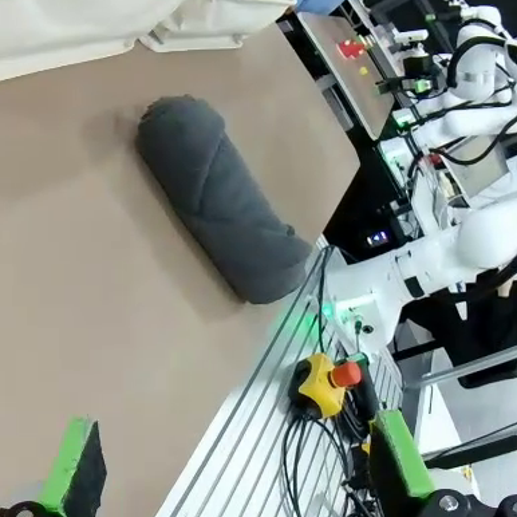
Q: I'd like the real length of the dark grey towel at column 184, row 145, please. A rough figure will do. Tell me briefly.
A: About 21 cm.
Q: How wide is the dark grey towel at column 184, row 145, for grasping purposes? A rough figure will do. Answer in a sentence.
A: I'd estimate 7 cm.
Q: What is the depth value of the dark grey towel at column 184, row 145? A rough figure will do. Tell me briefly.
A: Close to 39 cm.
